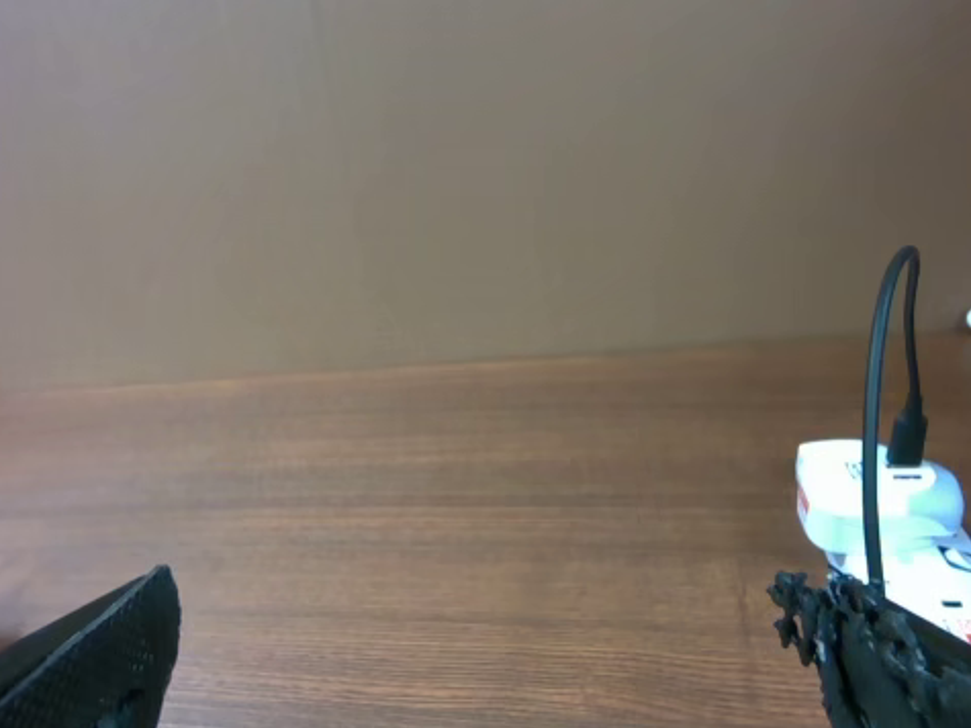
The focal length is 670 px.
- Compute the distance along the gripper's forward axis from the finger tips to the white plug near (920,497). Answer in a sentence.
- The forward distance from the fingertips along the gripper's axis to the white plug near (920,497) is 185mm.
- My fingers vs the white plug near (920,497): how far apart, left to right? Answer in a sentence.
- I need to move sideways to line up with the white plug near (920,497), and the move is 197mm to the right.
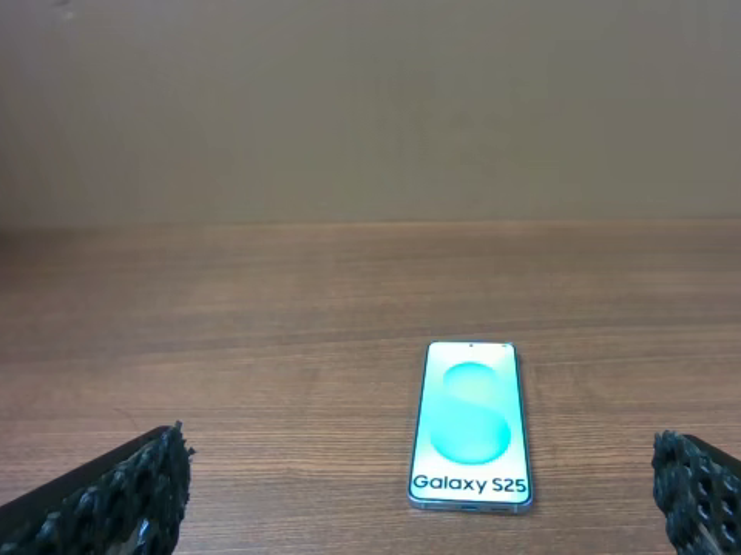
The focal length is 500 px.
- Compute the distance along the gripper's forward axis from the finger tips to the phone. Answer in a sentence.
- The forward distance from the fingertips along the gripper's axis to the phone is 147mm.
- My fingers vs the phone: how far apart, left to right? Answer in a sentence.
- I need to move sideways to line up with the phone, and the move is 23mm to the right.
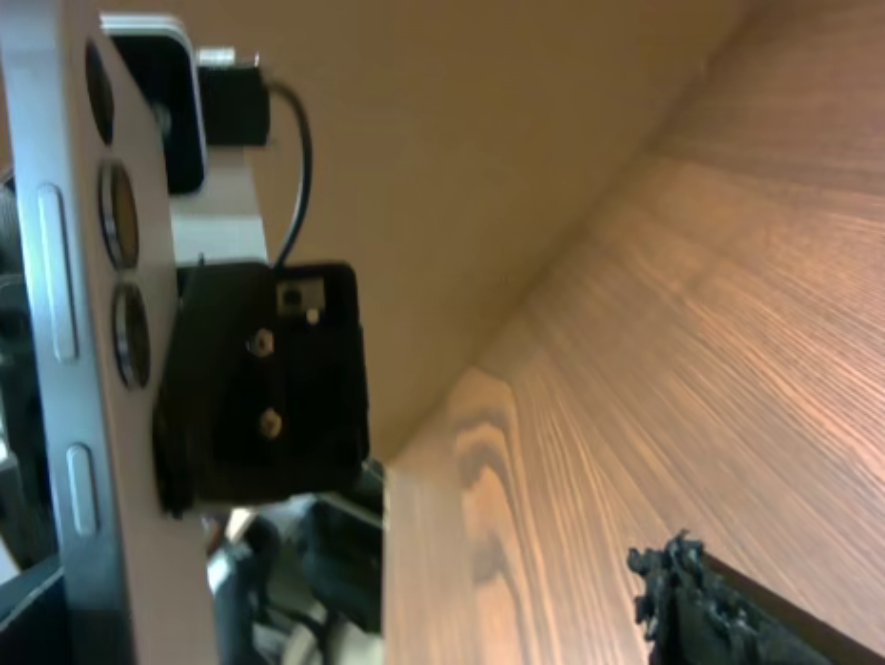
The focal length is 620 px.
- Compute the distance along the gripper's forward axis from the finger tips to the phone near (84,132). Answer in a sentence.
- The forward distance from the fingertips along the gripper's axis to the phone near (84,132) is 6mm.
- My fingers vs the phone near (84,132): how far apart, left to right? Answer in a sentence.
- I need to move sideways to line up with the phone near (84,132), and the move is 37mm to the left.
